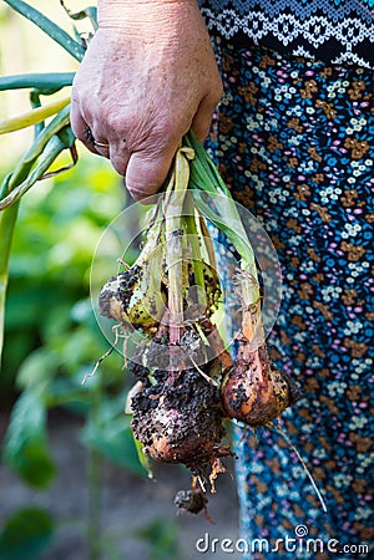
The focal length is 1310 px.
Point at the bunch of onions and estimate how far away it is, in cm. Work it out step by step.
Location: (190, 326)
Edges: (185, 137), (202, 478)
Apparent size = √((202 − 185)² + (478 − 137)²) = 341 px
Real size ≈ 21.5 cm
Depth = focal length × real size / apparent size = 1310 × 21.5 / 341 = 82.6 cm
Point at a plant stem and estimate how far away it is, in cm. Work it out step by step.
Location: (177, 243)
Edges: (172, 342), (182, 148)
Apparent size = √((182 − 172)² + (342 − 148)²) = 194 px
Real size ≈ 12.2 cm
Depth = focal length × real size / apparent size = 1310 × 12.2 / 194 = 82.4 cm
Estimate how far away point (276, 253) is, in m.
0.95
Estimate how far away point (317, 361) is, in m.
1.02
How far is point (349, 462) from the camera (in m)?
1.05
